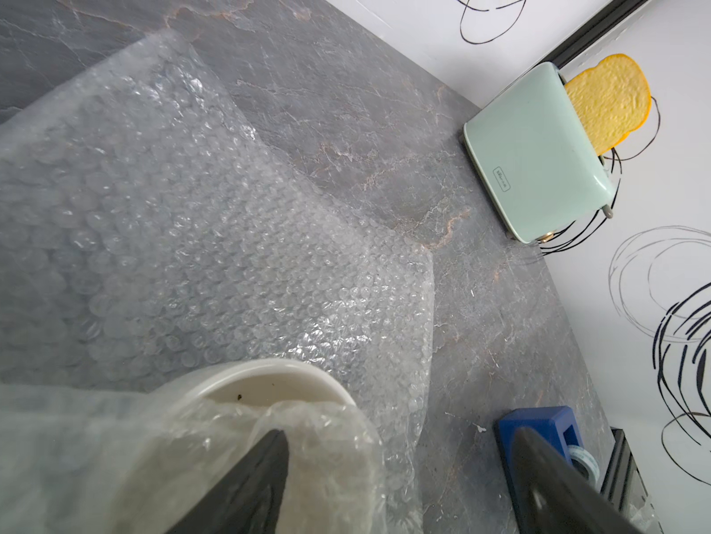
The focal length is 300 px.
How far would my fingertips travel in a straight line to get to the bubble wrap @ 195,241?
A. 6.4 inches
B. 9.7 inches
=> A
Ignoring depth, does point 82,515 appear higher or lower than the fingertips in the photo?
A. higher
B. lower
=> B
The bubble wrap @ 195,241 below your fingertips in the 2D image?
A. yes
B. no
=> B
